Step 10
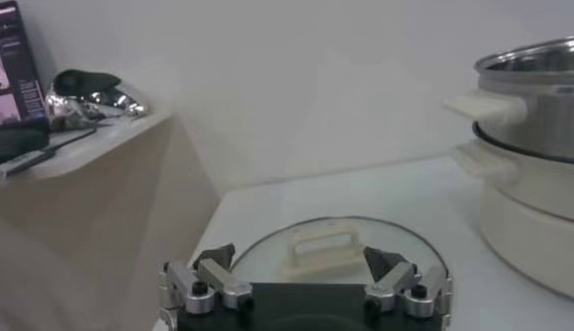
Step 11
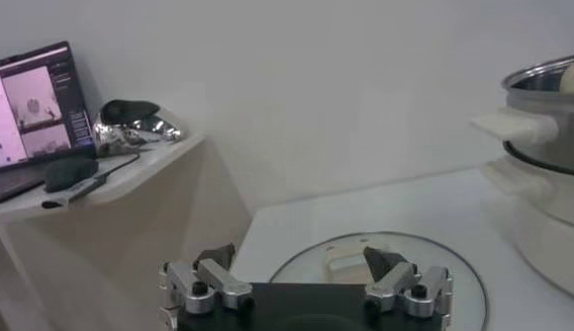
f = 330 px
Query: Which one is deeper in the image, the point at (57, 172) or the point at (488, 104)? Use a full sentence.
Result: Comparing the point at (488, 104) with the point at (57, 172), the object at greater depth is the point at (488, 104).
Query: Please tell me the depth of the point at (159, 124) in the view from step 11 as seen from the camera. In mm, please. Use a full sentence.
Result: The range from the camera to the point at (159, 124) in the view from step 11 is 664 millimetres.
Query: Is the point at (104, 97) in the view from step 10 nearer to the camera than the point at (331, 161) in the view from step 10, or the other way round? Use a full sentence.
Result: Comparing how far the point at (331, 161) in the view from step 10 and the point at (104, 97) in the view from step 10 are from the camera, the nearer is the point at (104, 97) in the view from step 10.
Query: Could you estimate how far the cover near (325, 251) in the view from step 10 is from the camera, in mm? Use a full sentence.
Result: Judging by eye, the cover near (325, 251) in the view from step 10 is 394 millimetres from the camera.
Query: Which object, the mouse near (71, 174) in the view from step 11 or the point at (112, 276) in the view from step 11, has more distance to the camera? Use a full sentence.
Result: Of the mouse near (71, 174) in the view from step 11 and the point at (112, 276) in the view from step 11, the more remote from the camera is the point at (112, 276) in the view from step 11.
